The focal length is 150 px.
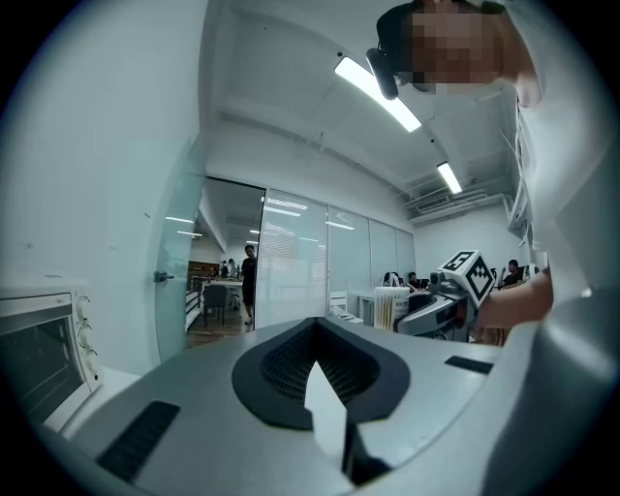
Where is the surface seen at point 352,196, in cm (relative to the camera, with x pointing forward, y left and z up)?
(296.7, -84.2, 105.9)

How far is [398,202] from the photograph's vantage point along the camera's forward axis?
398.0 cm

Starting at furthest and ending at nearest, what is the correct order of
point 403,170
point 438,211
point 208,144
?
point 438,211, point 403,170, point 208,144

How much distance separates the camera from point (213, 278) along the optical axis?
3.212 meters

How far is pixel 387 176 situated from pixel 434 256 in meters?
2.695

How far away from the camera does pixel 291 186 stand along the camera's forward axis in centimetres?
230.4

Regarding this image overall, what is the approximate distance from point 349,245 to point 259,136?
8.522ft

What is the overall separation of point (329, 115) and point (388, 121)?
3.200ft

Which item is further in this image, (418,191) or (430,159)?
(418,191)

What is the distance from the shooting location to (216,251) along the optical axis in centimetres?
339.6

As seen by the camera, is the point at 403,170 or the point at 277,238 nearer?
the point at 277,238

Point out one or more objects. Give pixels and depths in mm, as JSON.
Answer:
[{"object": "container", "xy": [391, 308], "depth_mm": 189}]

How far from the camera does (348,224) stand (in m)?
2.801

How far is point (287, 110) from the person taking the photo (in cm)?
183.2

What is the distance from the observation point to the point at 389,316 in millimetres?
189

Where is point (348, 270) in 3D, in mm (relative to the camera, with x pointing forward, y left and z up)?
(2629, -658, -460)

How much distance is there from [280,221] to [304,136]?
155.1 centimetres

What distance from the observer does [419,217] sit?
3.792 metres
